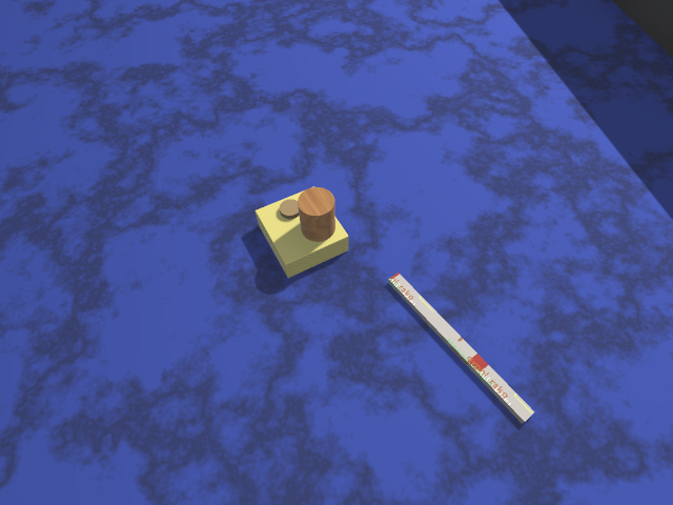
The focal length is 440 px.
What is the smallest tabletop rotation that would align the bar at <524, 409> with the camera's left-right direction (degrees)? 53°.
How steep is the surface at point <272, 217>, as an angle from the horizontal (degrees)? 0°.
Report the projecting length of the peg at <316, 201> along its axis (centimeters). 5 cm.
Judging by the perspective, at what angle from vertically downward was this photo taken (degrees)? 34°.
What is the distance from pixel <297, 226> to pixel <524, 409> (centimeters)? 30 cm.
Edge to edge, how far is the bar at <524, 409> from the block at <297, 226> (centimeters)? 6 cm.
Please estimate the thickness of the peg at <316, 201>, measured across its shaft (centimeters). 4 cm.
